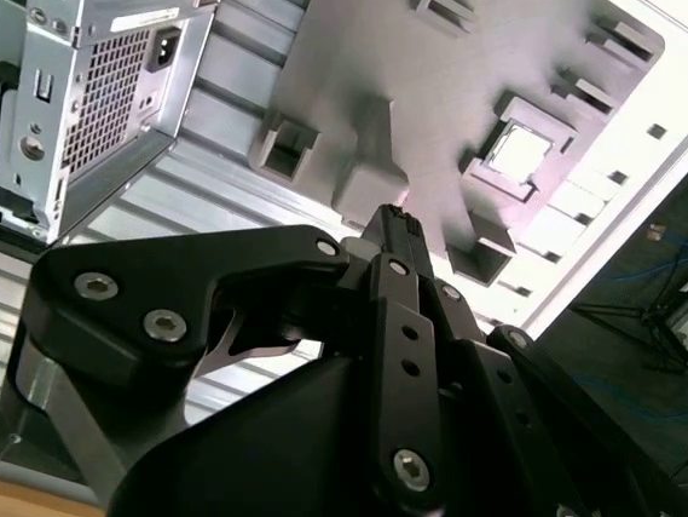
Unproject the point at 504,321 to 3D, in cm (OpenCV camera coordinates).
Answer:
(14.8, 5.8, 43.3)

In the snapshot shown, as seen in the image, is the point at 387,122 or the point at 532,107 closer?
the point at 387,122

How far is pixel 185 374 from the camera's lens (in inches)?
2.91

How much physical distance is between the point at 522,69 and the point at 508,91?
0.016 meters

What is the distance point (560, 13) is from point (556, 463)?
30.9 cm

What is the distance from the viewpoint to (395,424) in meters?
0.070

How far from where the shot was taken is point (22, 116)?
0.594ft

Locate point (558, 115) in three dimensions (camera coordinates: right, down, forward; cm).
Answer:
(15.0, -10.0, 33.0)

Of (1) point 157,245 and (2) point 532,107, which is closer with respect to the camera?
(1) point 157,245

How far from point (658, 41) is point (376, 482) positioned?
34.0 cm

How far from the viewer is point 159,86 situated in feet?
1.030

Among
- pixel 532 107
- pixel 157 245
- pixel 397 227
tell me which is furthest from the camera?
pixel 532 107

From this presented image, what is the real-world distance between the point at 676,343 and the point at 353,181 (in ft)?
4.286

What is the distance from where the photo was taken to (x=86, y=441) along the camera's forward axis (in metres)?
0.071

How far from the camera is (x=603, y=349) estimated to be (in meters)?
1.500

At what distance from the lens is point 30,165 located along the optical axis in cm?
19.1

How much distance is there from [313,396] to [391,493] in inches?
0.87

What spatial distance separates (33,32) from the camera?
0.165m

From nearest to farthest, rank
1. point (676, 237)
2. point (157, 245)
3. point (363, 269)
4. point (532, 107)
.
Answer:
point (157, 245) → point (363, 269) → point (532, 107) → point (676, 237)

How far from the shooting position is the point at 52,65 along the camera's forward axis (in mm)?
170

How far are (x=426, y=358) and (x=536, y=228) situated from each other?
0.330 meters

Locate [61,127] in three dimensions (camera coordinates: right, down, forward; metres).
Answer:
(-0.106, -0.049, 0.182)

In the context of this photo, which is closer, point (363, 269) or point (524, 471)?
point (524, 471)
